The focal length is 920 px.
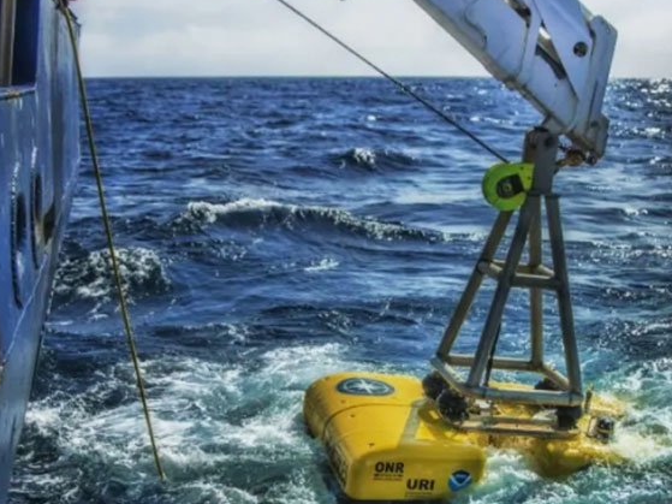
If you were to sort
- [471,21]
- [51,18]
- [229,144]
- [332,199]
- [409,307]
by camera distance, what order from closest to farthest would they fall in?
[471,21], [51,18], [409,307], [332,199], [229,144]

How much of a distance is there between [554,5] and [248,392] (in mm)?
5214

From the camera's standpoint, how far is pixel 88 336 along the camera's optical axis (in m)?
11.7

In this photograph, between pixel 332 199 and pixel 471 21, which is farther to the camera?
pixel 332 199

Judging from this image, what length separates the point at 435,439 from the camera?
6966 mm

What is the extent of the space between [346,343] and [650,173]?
2246 cm

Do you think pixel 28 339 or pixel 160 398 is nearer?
pixel 28 339

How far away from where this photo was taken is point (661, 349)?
11367mm

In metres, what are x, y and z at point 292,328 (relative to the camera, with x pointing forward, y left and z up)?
(12.29, 0.58, -1.03)

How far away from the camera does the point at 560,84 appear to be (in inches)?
269

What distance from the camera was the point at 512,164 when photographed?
686 centimetres

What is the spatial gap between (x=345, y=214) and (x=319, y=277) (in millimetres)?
5264

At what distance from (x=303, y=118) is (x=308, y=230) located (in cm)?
4043

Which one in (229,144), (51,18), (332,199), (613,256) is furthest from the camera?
(229,144)

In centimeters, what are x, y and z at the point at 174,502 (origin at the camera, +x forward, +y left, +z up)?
(736, 129, -200)

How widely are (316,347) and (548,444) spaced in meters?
4.55

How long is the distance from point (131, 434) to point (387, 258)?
29.1ft

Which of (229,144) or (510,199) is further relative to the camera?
(229,144)

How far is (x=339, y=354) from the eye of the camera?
11.2 m

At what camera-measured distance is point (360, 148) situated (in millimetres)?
35660

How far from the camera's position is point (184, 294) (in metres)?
14.0

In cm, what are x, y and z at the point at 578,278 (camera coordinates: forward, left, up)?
(1528, -407, -44)

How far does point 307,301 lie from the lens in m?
13.6
